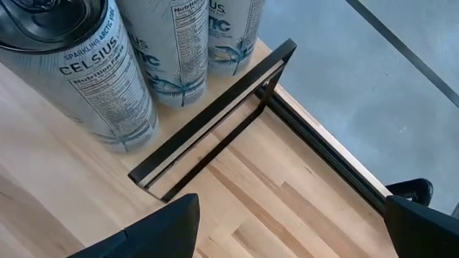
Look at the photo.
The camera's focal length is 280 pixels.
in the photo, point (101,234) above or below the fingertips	below
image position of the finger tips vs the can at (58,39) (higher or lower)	lower
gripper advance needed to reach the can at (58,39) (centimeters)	3.1
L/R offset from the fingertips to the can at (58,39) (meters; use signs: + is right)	-0.100
